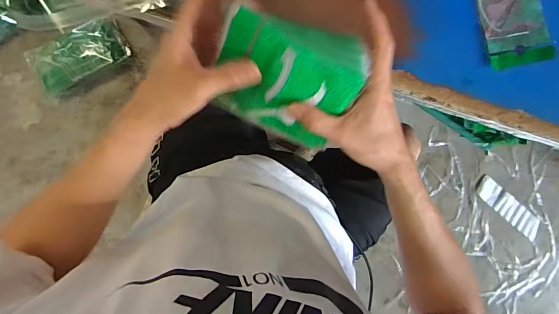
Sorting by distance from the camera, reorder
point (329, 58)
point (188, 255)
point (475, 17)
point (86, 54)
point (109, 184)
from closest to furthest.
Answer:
point (329, 58) → point (188, 255) → point (109, 184) → point (475, 17) → point (86, 54)

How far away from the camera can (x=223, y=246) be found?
382mm

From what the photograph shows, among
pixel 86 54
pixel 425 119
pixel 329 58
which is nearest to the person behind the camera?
pixel 329 58

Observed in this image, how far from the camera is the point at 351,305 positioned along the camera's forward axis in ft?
1.234

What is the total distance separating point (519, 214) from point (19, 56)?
70.84 inches

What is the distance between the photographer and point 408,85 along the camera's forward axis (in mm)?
450

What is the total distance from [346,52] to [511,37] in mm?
314

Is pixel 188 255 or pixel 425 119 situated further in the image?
pixel 425 119

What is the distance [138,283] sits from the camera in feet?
0.994

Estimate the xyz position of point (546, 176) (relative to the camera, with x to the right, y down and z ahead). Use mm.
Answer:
(1034, 76, 1251)

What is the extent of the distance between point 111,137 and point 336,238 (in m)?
0.376

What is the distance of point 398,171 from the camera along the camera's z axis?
34.8 centimetres

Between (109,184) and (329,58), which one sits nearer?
(329,58)

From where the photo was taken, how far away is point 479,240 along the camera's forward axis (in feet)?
4.044

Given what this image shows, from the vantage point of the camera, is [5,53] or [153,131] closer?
[153,131]

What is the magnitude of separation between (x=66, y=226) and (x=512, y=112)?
56.6 cm

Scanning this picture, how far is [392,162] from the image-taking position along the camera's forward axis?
1.136 ft

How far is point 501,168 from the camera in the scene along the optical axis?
123.1 cm

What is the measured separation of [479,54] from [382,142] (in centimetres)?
25.1

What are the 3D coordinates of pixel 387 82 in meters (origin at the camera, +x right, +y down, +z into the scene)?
(0.107, -0.074, 0.325)

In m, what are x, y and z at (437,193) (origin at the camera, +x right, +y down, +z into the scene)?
(0.579, 0.131, 1.221)

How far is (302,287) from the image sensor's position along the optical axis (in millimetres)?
360

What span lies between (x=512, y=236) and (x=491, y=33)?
1.080 metres
